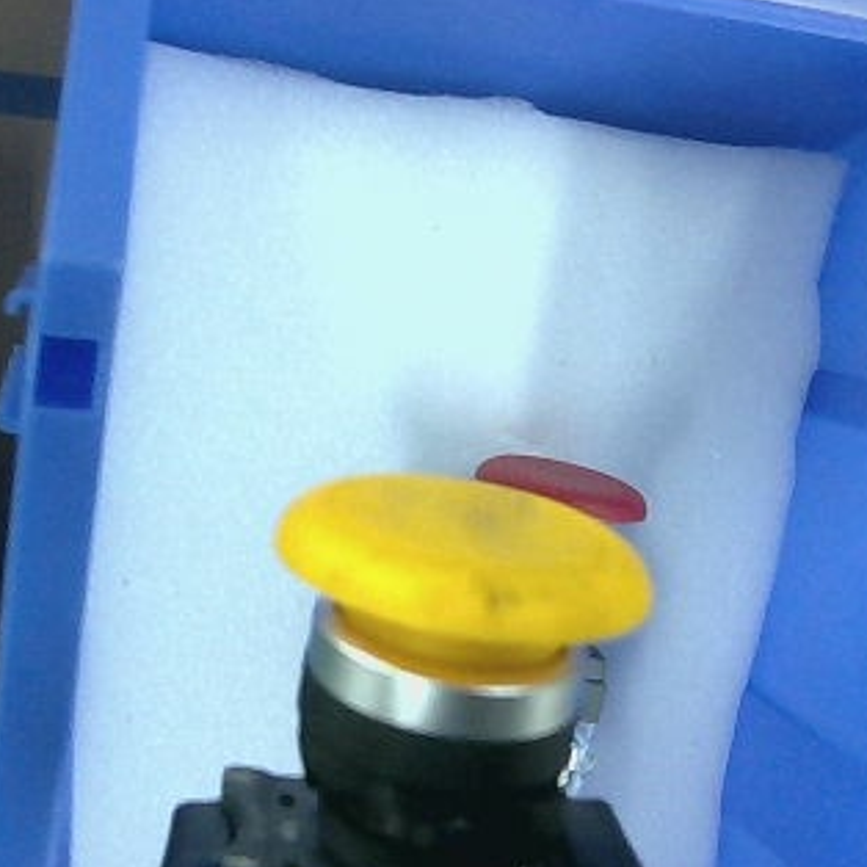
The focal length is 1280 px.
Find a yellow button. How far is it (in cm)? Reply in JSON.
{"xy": [459, 578], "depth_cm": 14.2}
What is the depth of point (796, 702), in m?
0.311
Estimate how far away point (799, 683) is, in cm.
31.2
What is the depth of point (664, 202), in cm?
30.4
